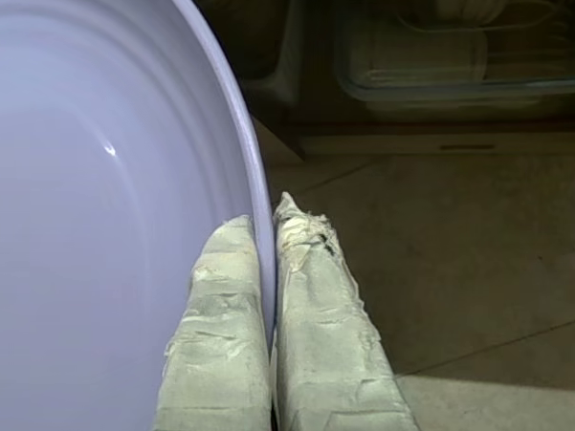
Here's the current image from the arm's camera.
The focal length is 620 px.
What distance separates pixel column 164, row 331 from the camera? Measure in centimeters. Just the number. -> 15.2
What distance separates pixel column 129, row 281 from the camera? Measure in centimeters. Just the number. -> 15.6
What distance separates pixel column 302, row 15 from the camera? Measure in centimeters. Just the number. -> 82.4
